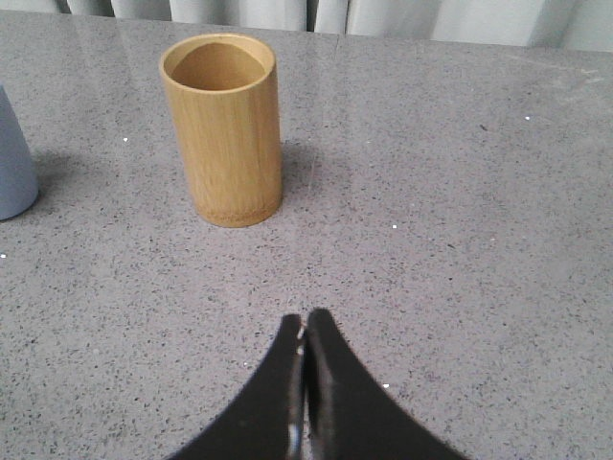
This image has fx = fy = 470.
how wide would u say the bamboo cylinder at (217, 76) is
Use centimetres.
7.3 cm
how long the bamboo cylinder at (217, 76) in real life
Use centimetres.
14.8 cm
